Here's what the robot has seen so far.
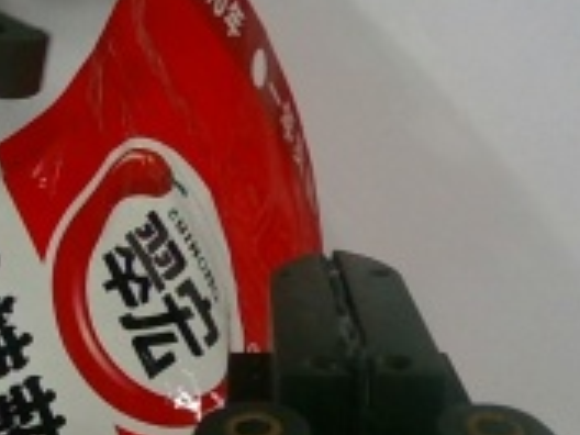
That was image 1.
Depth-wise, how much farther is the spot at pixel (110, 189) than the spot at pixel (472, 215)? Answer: Close to 29 mm.
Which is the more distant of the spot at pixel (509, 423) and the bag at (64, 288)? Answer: The bag at (64, 288) lies farther out.
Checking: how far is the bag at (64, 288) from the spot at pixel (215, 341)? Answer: 49 mm
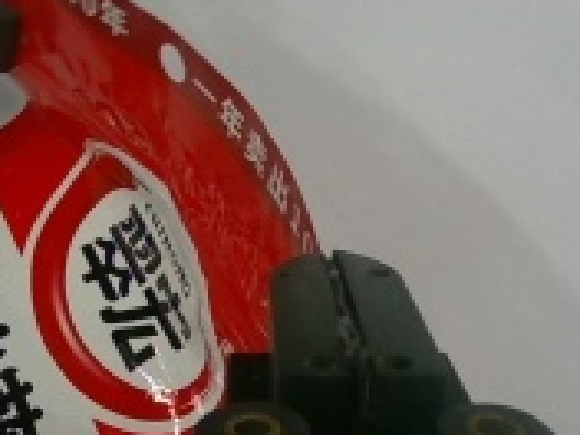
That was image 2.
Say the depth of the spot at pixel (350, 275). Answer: It's 105 mm away.
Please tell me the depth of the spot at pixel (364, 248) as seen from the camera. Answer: About 181 mm.
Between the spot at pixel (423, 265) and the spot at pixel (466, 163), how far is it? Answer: Best guess: 30 mm.
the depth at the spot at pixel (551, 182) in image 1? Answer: 174 mm, roughly.
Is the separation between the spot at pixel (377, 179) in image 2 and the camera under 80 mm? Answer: Nope
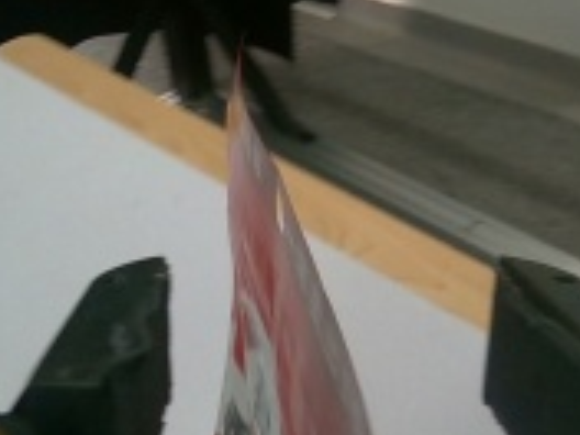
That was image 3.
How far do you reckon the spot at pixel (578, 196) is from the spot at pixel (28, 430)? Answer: They're about 1498 mm apart.
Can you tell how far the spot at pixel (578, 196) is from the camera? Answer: The depth is 1439 mm.
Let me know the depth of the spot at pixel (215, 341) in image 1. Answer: Around 172 mm.
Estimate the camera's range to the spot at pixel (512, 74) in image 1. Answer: Approximately 190 mm.
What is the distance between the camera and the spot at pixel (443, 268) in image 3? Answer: I'd say 457 mm.
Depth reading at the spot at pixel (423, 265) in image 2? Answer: Around 175 mm.
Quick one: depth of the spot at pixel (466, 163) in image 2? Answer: It's about 185 mm away.
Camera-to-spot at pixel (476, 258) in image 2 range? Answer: Maybe 173 mm.
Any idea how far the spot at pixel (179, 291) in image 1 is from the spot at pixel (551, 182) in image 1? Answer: I get 95 mm.
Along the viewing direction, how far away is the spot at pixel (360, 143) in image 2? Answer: It's about 195 mm away.
